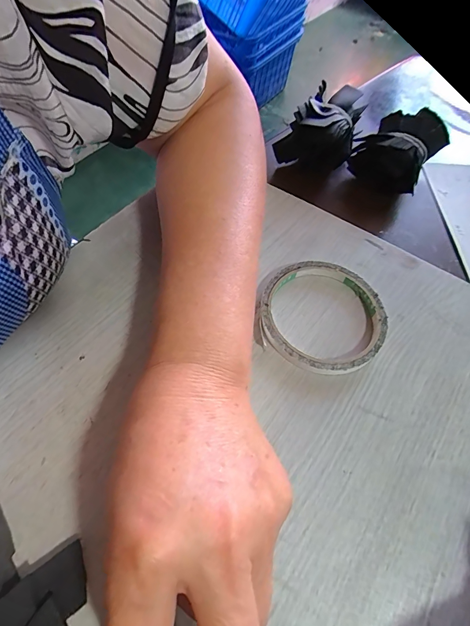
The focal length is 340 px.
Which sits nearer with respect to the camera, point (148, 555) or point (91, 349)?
point (148, 555)

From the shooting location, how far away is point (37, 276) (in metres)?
0.207

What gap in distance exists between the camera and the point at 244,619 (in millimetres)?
119

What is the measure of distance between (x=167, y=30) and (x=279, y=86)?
174.7 cm

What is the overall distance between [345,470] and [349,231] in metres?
0.193

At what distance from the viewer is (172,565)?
0.115 m

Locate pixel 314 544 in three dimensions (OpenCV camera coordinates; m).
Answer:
(0.041, 0.121, 0.179)

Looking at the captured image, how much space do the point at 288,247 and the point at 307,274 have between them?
35 mm

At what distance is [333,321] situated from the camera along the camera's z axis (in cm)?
25.0

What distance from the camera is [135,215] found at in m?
0.291

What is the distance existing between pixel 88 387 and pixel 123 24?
0.680 feet

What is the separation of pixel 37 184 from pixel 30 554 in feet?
0.653

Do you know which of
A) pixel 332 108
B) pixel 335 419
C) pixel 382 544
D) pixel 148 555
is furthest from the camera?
pixel 332 108

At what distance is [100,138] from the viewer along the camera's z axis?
208 millimetres

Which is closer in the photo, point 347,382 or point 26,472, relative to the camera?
point 26,472

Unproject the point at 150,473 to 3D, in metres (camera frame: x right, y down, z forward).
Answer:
(-0.033, 0.062, 0.133)

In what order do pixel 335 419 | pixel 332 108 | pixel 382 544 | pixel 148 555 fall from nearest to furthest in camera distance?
pixel 148 555 < pixel 382 544 < pixel 335 419 < pixel 332 108

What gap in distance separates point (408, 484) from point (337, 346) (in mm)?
90

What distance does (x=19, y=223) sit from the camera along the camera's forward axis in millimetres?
189

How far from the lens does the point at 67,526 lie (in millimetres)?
177

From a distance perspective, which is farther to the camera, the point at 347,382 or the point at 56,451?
the point at 347,382

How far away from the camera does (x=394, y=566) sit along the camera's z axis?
175 mm

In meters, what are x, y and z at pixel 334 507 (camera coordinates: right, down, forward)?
(0.055, 0.107, 0.188)
